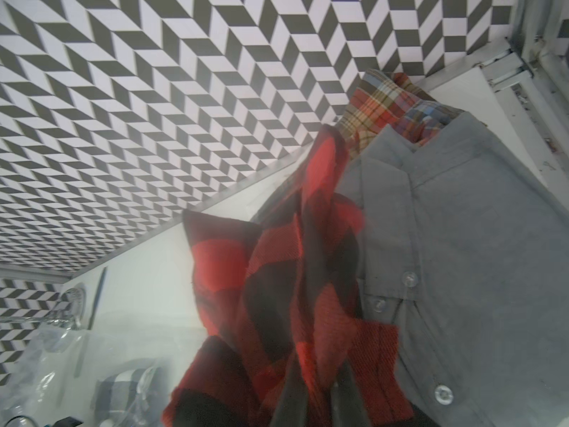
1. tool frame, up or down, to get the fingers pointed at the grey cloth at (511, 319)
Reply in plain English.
To aim directly at the grey cloth at (511, 319), the end effector must shift, in its own frame, down.
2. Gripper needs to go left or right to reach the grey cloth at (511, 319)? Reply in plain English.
Compared with the jaws, the grey cloth at (511, 319) is off to the right.
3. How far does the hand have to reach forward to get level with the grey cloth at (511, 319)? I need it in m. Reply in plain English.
Counting only the direction the gripper points, the grey cloth at (511, 319) is ahead of the jaw tips by 0.050 meters.
